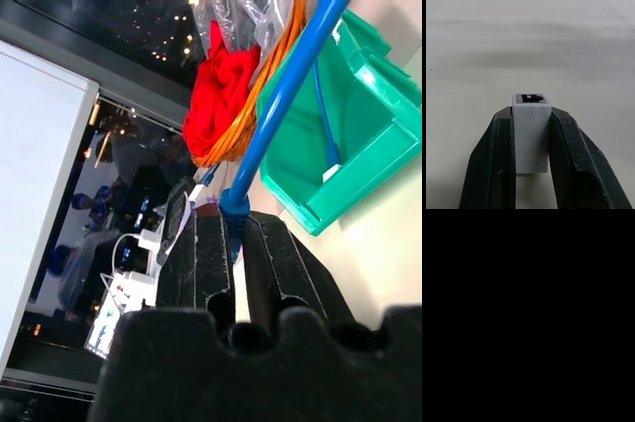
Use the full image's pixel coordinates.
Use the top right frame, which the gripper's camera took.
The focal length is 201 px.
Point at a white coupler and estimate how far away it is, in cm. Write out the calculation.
Pixel: (531, 133)
Opposite edges: (532, 94), (532, 173)
Size in the image = 173 - 94 = 79 px
True size ~ 3.7 cm
Distance = focal length * true size / size in the image = 201 * 3.7 / 79 = 9.4 cm
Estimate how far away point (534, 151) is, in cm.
8.9
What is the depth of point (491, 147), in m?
0.066
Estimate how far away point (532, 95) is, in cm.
9.4
